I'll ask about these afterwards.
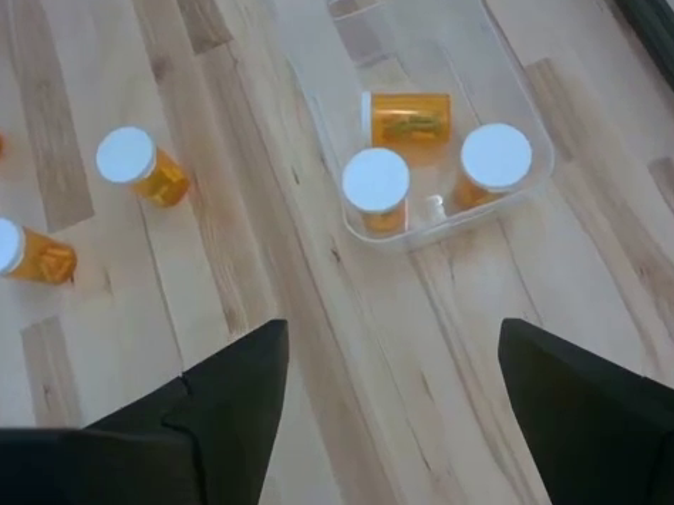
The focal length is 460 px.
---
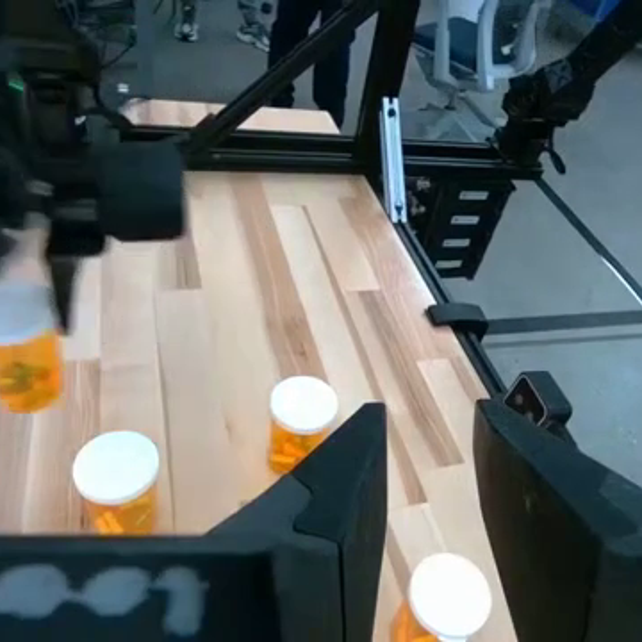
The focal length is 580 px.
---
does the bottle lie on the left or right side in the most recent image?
Right.

